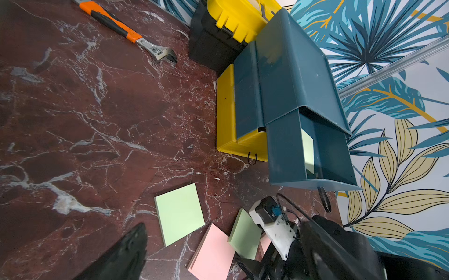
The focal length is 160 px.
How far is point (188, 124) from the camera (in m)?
0.361
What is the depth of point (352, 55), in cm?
62.7
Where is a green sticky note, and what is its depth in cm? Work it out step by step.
Pixel: (180, 214)
Edges: (159, 220), (201, 209)
Apparent span = √((201 − 159)² + (220 − 209)²) = 43 px
Actual span ≈ 7.8 cm
Depth = focal length × actual span ÷ apparent span = 160 × 7.8 ÷ 43 = 29.0 cm
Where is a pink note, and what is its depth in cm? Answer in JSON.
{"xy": [209, 265], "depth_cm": 29.0}
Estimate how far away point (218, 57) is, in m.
0.411
